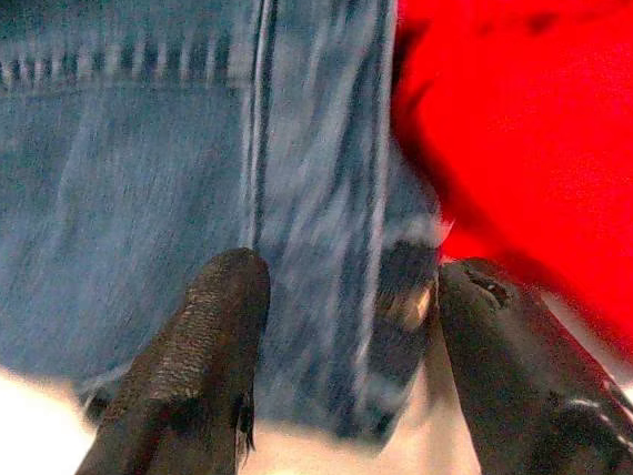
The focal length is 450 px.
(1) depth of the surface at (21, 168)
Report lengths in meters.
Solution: Roughly 0.135 m.
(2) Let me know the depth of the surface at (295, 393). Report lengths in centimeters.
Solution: It's about 10.5 cm away.
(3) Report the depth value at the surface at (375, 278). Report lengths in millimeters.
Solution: Approximately 99 mm.
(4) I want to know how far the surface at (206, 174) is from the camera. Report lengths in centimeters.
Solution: 11.6 cm or so.
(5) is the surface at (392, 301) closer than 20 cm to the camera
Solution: yes
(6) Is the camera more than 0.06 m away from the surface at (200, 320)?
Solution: yes
